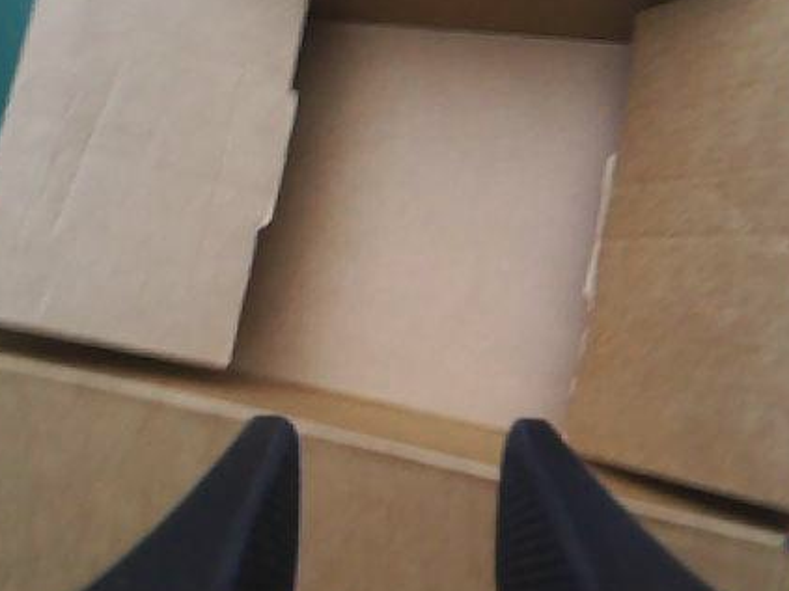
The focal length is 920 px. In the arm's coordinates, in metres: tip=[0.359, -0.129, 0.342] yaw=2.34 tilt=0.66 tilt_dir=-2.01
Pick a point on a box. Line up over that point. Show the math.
Box: at (457, 271)
Spot straight below the gripper: (563, 483)
Gap right in the picture ≈ -0.042 m
Gap up in the picture ≈ 0.088 m
Picture right, in the arm's axes = (cos(yaw), sin(yaw)) = (cos(2.34), sin(2.34)) = (-0.696, 0.718)
Picture up, in the arm's axes = (-sin(yaw), cos(yaw)) = (-0.718, -0.696)
Move = gap right × picture right + gap up × picture up = -0.042 × (-0.696, 0.718) + 0.088 × (-0.718, -0.696) = (-0.034, -0.091) m
New position = tip + move = (0.359, -0.129) + (-0.034, -0.091) = (0.325, -0.220) m
Length of the move = √((-0.034)² + (-0.091)²) = 0.097 m
Already lined up (within 0.02 m)? 0.097 ≥ 0.02, so no
